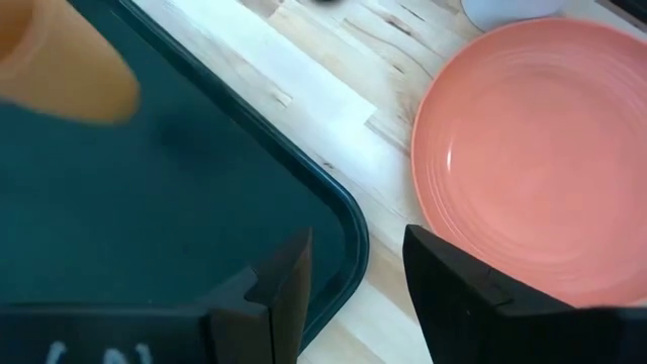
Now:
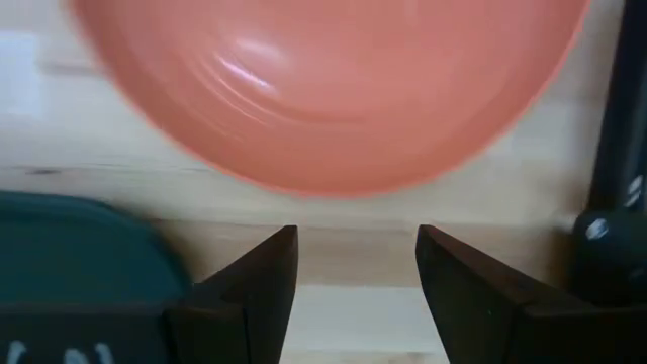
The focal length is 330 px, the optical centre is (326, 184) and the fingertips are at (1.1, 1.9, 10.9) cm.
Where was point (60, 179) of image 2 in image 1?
[334, 172]
